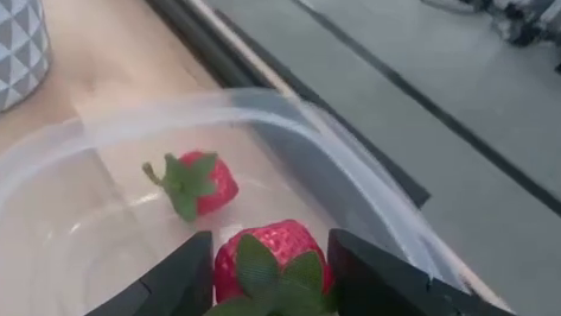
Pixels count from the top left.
**What's the depth to the toy strawberry at [272, 314]? I need it in cm. No need to be exact.**
9 cm.

**Where does the green leafy cap at [187, 183] sit laterally compared with the fingertips? I need it in cm. No need to be exact.**
Left by 3 cm.

**How far is it from the fingertips to the red strawberry at [285, 235]? I need it in cm. No need to be exact.**
1 cm.

**The green leafy cap at [187, 183] — depth? I need it in cm. No need to be exact.**
17 cm.

